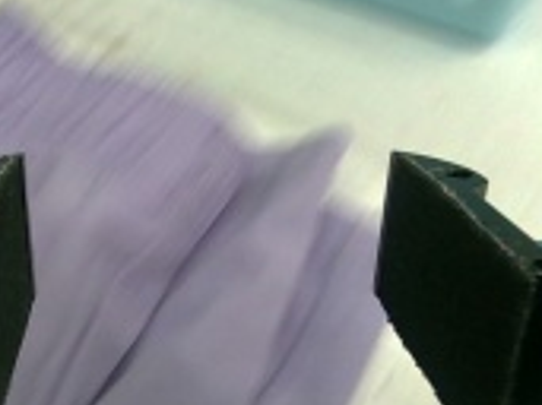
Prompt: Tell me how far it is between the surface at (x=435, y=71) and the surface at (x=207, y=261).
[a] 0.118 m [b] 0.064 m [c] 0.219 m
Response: a

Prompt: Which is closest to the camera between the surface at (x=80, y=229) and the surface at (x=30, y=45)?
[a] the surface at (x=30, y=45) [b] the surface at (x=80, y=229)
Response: b

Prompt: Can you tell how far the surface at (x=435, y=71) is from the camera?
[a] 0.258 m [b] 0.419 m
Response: a

